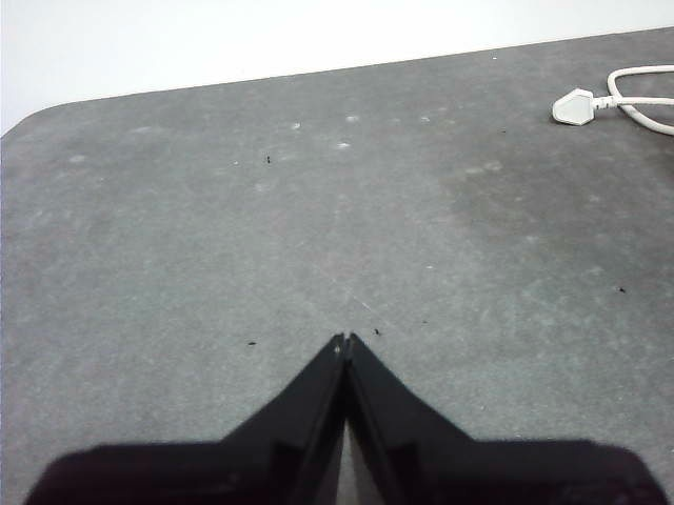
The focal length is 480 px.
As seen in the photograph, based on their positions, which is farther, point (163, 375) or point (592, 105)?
point (592, 105)

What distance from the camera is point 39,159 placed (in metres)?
0.53

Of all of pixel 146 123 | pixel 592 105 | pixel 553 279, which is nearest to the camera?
pixel 553 279

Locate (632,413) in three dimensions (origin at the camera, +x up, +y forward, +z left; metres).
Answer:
(-0.075, 0.222, -0.133)

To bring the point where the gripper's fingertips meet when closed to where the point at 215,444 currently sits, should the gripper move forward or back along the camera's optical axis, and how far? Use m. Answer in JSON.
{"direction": "back", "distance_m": 0.065}

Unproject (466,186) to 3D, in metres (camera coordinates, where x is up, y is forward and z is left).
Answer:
(0.056, 0.400, -0.101)

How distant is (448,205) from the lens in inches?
14.90

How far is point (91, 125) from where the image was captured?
60.4 cm

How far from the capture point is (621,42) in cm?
66.7

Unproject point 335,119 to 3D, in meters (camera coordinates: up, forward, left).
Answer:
(0.153, 0.546, 0.011)

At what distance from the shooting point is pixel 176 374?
26.7cm

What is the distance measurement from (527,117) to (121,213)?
1.331 feet

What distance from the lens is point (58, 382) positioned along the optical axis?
271mm

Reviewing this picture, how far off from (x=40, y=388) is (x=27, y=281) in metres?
0.12

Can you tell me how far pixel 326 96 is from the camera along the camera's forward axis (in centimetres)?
61.1

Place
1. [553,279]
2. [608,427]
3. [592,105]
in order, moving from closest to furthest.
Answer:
[608,427]
[553,279]
[592,105]

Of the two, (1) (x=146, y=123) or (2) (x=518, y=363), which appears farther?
(1) (x=146, y=123)

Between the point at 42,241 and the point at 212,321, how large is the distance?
0.648 feet

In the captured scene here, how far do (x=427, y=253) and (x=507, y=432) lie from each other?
141 millimetres

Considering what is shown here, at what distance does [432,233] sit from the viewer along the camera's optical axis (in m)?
0.35

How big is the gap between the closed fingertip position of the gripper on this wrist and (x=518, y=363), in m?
0.16

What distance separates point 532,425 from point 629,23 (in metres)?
0.73

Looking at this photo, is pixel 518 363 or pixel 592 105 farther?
pixel 592 105

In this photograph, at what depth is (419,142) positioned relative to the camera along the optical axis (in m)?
0.48

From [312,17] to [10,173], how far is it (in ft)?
1.37

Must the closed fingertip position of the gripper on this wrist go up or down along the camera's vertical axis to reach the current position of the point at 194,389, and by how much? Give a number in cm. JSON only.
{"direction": "down", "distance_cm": 4.4}

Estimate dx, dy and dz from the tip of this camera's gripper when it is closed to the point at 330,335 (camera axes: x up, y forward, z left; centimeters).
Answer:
(-1.8, 15.6, 1.0)
